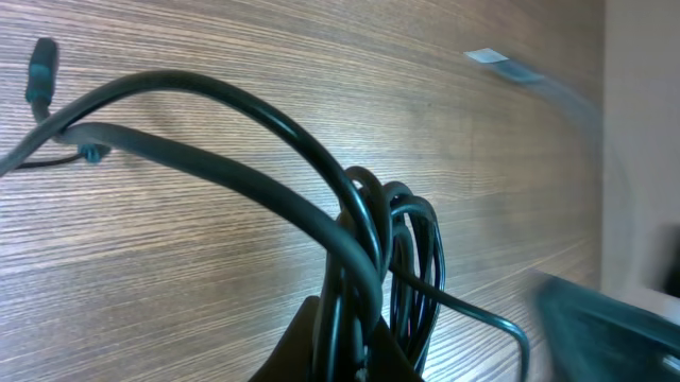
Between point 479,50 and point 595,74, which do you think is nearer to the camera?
point 479,50

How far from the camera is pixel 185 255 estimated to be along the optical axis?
0.230m

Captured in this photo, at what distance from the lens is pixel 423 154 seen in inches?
14.55

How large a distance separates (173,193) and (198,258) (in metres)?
0.047

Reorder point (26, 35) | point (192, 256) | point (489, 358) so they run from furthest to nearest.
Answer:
point (489, 358) → point (192, 256) → point (26, 35)

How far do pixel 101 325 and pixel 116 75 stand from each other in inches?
5.88

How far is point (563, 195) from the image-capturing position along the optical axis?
0.590m

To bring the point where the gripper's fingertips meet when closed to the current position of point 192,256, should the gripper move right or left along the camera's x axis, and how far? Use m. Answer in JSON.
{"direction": "left", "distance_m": 0.099}

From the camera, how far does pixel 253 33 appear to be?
25.2 cm

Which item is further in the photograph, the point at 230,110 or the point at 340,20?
the point at 340,20

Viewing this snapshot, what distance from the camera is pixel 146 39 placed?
0.212 meters

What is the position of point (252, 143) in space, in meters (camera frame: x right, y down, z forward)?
(-0.065, -0.036, 0.256)

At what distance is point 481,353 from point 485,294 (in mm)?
80

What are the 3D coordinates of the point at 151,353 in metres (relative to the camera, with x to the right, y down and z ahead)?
(-0.122, 0.104, 0.220)

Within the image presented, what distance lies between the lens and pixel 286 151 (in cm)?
27.2

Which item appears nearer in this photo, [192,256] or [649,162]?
[192,256]

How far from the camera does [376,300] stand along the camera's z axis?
73 millimetres

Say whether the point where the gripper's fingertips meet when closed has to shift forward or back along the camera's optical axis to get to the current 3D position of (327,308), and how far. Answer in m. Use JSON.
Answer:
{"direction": "back", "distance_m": 0.025}

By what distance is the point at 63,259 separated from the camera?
191 millimetres

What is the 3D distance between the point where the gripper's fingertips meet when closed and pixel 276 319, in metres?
0.196

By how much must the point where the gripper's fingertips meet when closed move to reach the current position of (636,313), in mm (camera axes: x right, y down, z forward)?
(132, 20, 55)

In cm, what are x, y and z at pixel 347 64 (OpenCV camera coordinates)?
(0.6, -11.3, 30.5)

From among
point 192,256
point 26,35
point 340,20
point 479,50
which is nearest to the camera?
point 26,35

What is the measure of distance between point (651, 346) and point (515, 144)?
38.3 centimetres

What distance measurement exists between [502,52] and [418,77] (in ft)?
0.584

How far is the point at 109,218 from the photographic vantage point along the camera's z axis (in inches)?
8.03

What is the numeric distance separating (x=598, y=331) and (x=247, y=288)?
213 mm
